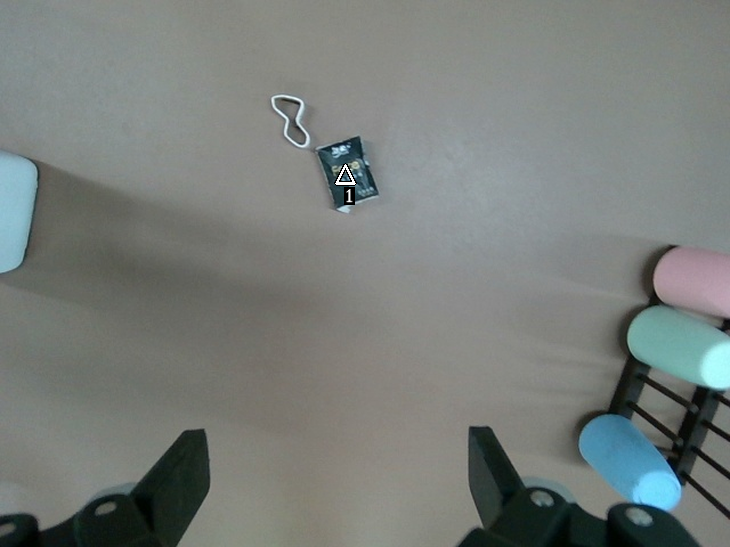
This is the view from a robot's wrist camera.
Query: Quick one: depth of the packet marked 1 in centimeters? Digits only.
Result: 50.9
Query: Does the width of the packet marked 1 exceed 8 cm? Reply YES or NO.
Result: NO
